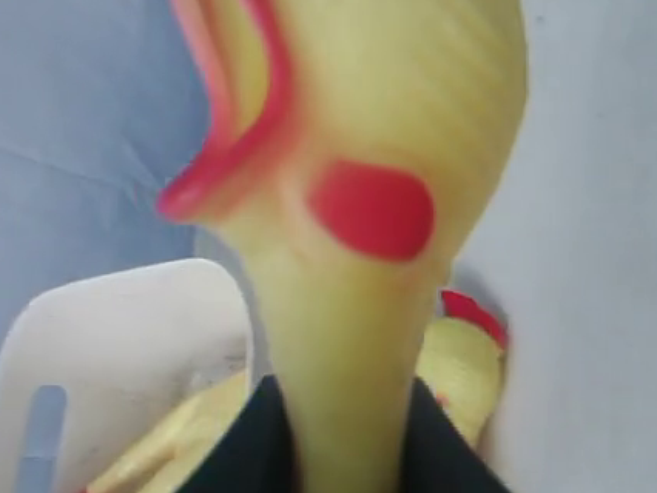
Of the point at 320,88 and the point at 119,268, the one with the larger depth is the point at 119,268.
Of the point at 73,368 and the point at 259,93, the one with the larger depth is the point at 73,368.
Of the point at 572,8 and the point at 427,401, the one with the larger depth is the point at 572,8.
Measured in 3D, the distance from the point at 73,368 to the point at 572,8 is 15.5 inches.
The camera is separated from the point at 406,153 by 3.4 inches.
